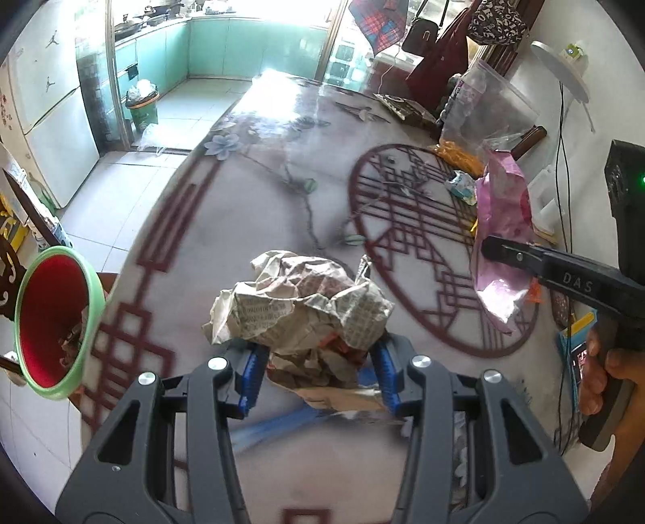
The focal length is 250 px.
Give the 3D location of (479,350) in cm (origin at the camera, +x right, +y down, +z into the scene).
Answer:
(20.2, 12.4, 25.1)

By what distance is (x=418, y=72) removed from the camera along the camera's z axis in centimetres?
77.9

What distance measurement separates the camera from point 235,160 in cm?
31.4

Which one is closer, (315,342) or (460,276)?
(315,342)

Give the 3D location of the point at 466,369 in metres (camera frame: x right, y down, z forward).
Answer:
(0.172, 0.138, 0.232)

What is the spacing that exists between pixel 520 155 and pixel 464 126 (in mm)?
443

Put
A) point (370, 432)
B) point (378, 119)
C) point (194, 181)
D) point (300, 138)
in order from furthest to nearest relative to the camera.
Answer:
point (378, 119)
point (300, 138)
point (194, 181)
point (370, 432)

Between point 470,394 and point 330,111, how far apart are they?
20.59 inches

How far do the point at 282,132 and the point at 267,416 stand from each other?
1.294 feet

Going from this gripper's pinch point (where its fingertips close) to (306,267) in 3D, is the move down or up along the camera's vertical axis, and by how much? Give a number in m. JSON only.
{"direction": "up", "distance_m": 0.028}

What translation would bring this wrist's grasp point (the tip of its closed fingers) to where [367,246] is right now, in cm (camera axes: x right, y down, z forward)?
(5.5, -4.3, 15.9)

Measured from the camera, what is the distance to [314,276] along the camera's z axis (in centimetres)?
9.9

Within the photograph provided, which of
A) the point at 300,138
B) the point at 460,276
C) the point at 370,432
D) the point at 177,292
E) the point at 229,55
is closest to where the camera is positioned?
the point at 370,432

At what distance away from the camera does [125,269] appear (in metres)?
0.20

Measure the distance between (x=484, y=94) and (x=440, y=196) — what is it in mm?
303

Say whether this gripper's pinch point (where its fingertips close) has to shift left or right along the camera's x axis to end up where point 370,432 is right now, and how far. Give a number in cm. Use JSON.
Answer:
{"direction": "right", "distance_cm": 4.5}

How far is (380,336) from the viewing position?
0.305ft

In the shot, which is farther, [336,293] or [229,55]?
[229,55]

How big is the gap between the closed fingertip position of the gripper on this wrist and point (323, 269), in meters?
0.04

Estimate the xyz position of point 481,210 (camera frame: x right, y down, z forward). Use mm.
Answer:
(132, -35, 170)

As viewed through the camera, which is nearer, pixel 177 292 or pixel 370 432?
pixel 370 432

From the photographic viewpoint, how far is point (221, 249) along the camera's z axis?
241 mm

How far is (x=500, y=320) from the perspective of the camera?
132 millimetres

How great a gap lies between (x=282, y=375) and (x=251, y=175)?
269mm

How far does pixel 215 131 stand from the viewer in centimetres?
34.0

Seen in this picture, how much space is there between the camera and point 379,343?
0.09m

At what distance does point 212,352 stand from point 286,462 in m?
0.12
